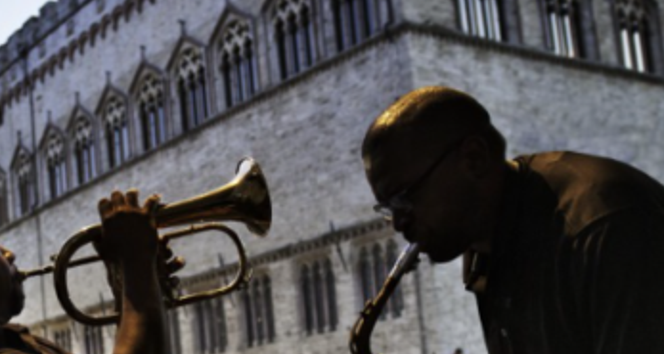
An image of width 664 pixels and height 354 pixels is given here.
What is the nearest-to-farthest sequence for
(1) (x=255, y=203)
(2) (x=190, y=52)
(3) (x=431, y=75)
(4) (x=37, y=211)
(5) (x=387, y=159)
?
1. (5) (x=387, y=159)
2. (1) (x=255, y=203)
3. (3) (x=431, y=75)
4. (2) (x=190, y=52)
5. (4) (x=37, y=211)

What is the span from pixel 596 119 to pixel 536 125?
2084 millimetres

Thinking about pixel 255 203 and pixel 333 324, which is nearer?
pixel 255 203

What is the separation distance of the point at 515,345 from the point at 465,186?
356 millimetres

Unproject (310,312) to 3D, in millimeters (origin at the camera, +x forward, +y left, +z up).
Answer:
(26871, 496, -3208)

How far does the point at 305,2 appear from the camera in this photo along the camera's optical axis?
89.5 feet

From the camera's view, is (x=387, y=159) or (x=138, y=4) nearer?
(x=387, y=159)

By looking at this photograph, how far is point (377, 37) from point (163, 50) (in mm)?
8887

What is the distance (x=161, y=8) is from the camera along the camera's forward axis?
31.9 metres

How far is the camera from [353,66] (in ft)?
84.7

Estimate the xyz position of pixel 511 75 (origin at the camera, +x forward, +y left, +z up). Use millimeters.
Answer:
(26054, -4097, 2306)

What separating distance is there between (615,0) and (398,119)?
90.9ft

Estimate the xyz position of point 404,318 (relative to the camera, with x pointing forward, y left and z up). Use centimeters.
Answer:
(2399, -153, -299)

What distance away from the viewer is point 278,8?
2811 centimetres

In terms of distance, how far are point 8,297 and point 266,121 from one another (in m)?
25.2

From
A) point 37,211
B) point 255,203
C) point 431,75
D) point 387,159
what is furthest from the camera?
point 37,211

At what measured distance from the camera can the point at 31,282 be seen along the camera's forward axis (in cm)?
3867

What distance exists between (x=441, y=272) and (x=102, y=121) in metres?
14.7

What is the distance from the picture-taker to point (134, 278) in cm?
290

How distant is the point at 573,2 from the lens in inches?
1113

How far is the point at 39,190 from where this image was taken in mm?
38079

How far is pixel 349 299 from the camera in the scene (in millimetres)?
25612

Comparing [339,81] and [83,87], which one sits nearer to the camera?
[339,81]
